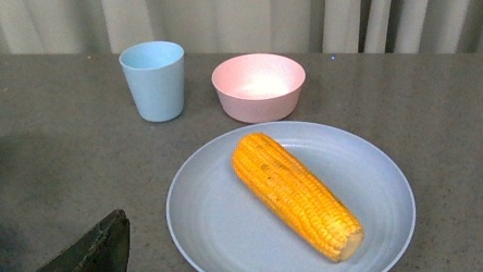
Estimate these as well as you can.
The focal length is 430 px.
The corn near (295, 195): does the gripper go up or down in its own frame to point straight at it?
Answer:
down
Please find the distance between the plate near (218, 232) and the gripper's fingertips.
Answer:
30.3 cm
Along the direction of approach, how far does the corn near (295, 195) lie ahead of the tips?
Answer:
21.3 cm
